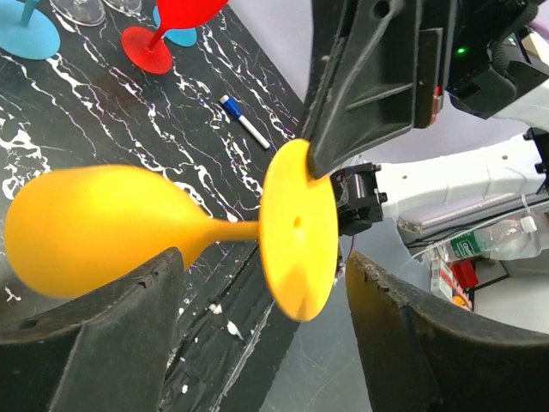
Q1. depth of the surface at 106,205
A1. 17.4 cm

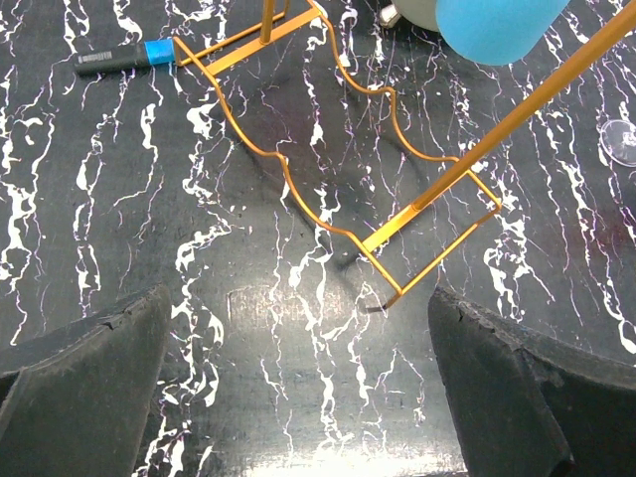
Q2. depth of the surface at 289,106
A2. 47.8 cm

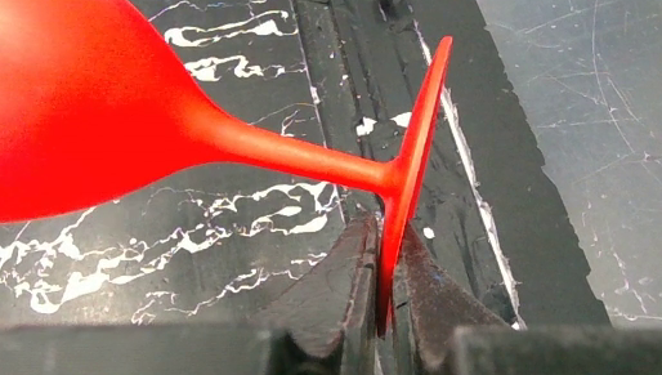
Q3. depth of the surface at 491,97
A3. 41.0 cm

